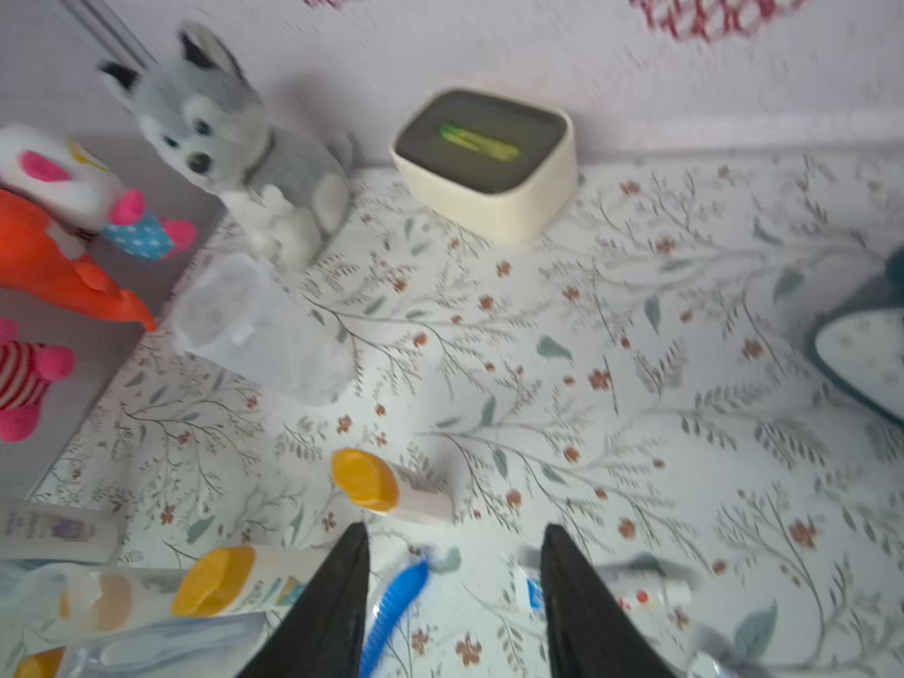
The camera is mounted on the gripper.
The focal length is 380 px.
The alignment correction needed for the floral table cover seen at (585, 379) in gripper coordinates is 105 mm right and 84 mm down.
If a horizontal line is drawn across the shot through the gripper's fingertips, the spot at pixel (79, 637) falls below it.
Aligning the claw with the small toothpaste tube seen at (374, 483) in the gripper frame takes 44 mm left and 70 mm down.
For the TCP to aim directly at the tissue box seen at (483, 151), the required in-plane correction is 26 mm right and 69 mm up.
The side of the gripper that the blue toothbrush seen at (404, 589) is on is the left.
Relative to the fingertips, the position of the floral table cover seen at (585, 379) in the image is higher.
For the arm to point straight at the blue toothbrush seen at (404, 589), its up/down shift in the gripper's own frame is 187 mm down.
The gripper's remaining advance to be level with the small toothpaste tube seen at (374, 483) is 84 mm.
